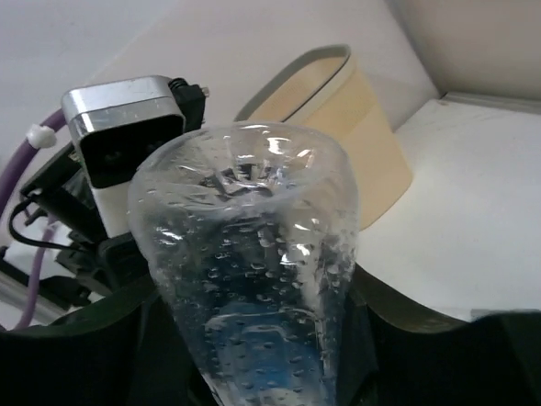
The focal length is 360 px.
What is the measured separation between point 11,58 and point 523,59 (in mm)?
948

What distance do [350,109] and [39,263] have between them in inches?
19.73

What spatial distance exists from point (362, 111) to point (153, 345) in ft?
1.992

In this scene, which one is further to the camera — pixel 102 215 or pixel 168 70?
pixel 168 70

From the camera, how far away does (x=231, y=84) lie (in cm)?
78.9

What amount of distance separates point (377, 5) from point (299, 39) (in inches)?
8.05

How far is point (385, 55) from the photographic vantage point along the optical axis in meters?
0.865

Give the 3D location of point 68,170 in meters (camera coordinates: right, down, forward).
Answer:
(-0.126, -0.020, 0.227)

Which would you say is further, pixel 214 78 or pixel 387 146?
pixel 214 78

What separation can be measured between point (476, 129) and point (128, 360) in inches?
32.23

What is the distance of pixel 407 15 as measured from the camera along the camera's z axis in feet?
2.768

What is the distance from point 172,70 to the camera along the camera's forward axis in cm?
74.4

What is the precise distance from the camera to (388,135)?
68.3 centimetres

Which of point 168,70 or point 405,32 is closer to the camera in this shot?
point 168,70

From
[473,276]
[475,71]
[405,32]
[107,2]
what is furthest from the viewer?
[405,32]

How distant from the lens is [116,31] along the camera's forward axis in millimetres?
700

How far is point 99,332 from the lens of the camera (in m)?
0.063

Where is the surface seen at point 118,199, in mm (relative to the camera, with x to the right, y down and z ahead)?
(-93, -2, 223)

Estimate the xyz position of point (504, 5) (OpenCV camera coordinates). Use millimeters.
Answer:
(406, -341, 613)

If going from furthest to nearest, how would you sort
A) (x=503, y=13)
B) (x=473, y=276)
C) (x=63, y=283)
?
(x=503, y=13)
(x=473, y=276)
(x=63, y=283)

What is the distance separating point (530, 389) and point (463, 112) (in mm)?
887

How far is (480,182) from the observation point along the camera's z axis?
0.629m

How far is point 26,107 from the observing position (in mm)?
695
